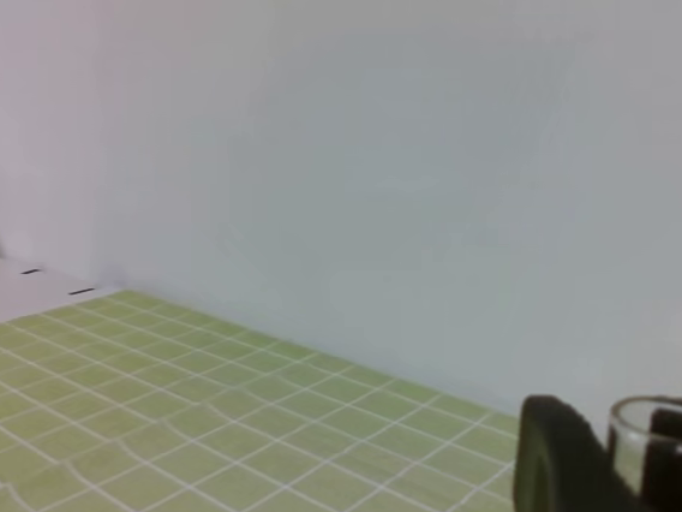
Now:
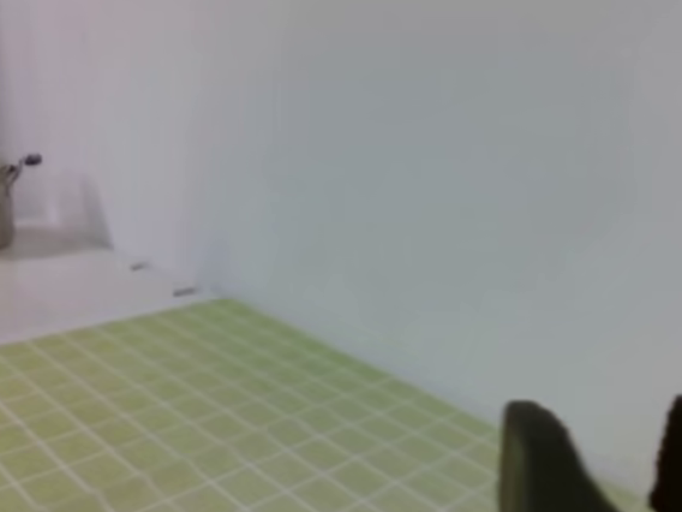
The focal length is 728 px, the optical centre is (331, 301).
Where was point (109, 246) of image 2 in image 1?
[1, 255]
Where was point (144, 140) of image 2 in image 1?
[24, 126]
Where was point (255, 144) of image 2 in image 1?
[142, 109]
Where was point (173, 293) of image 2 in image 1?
[68, 293]
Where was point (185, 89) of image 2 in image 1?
[61, 60]
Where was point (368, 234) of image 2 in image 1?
[276, 191]
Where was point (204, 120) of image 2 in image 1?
[85, 92]
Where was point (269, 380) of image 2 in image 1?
[176, 368]
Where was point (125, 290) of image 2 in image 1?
[14, 295]
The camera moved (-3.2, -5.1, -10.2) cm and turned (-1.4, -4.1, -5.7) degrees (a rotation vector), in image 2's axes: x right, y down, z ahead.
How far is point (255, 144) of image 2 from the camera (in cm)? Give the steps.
Same point in image 1: (142, 109)
Lens distortion: small
Without the rotation = (142, 109) rotated by (1.4, 4.1, 5.7) degrees = (216, 78)
Disparity in y = 78 - 144 = -66 px
Pixels from centre = 78 - 301 = -223 px
Depth = (focal length * move down - pixels from centre * move ahead) / disparity = (728 * (-5.1) - (-223) * (-10.2)) / (-66) = (-3712.8 - 2274.6) / (-66) = -5987.4 / (-66) = 90.7 cm
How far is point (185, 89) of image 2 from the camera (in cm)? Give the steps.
Same point in image 1: (61, 60)
Lens distortion: small
Without the rotation = (61, 60) rotated by (1.4, 4.1, 5.7) degrees = (142, 23)
Disparity in y = 23 - 89 = -66 px
Pixels from centre = 23 - 301 = -278 px
Depth = (focal length * move down - pixels from centre * move ahead) / disparity = (728 * (-5.1) - (-278) * (-10.2)) / (-66) = (-3712.8 - 2835.6) / (-66) = -6548.4 / (-66) = 99.2 cm
